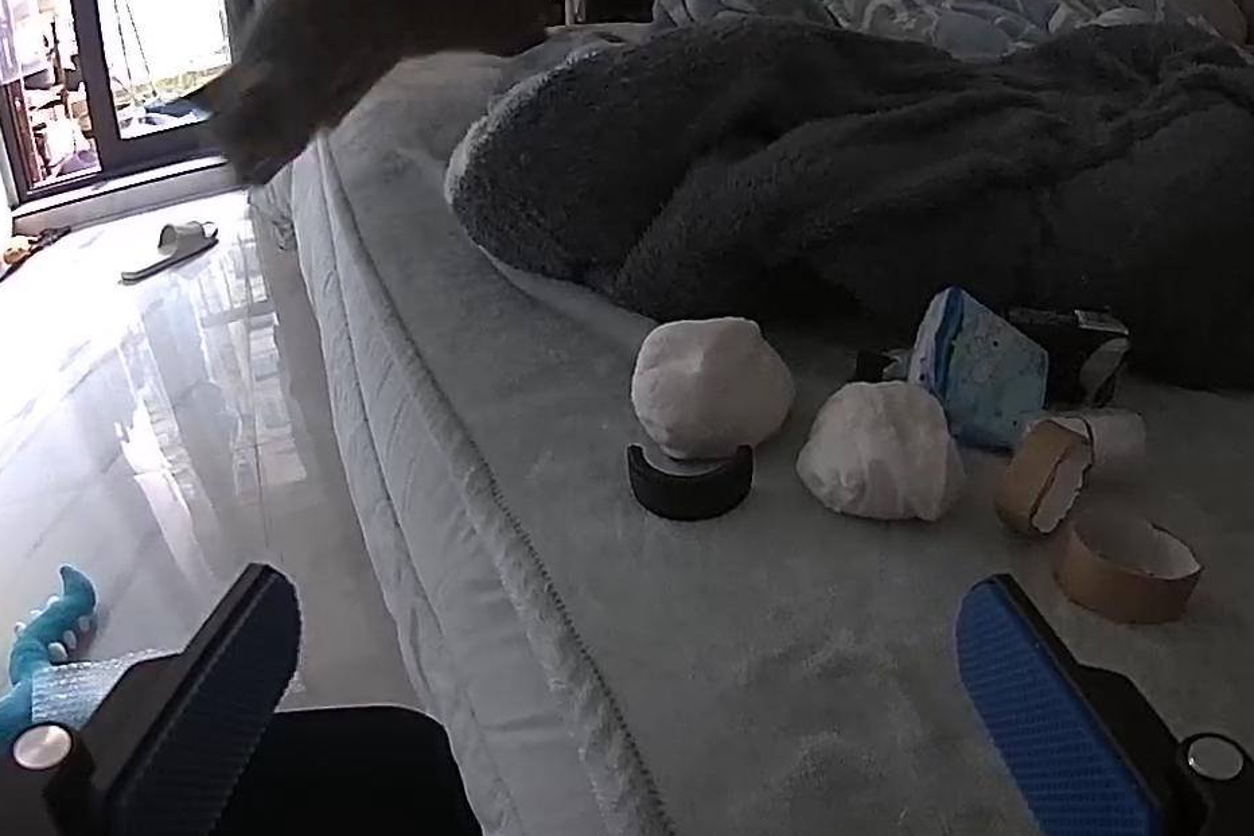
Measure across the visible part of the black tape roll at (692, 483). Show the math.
Physical size ≈ 4.8 cm
Opposite edges: (629, 482), (751, 483)
Apparent size = sqrt((751 - 629)^2 + (483 - 482)^2) = 122 px
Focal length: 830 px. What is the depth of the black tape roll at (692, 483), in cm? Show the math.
Depth = focal length * physical size / apparent size = 830 * 4.8 / 122 = 32.7 cm
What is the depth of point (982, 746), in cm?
21.5
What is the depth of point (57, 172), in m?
2.001
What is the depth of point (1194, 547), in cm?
28.3
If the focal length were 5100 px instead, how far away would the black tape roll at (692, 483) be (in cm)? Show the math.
Depth = focal length * physical size / apparent size = 5100 * 4.8 / 122 = 200.7 cm
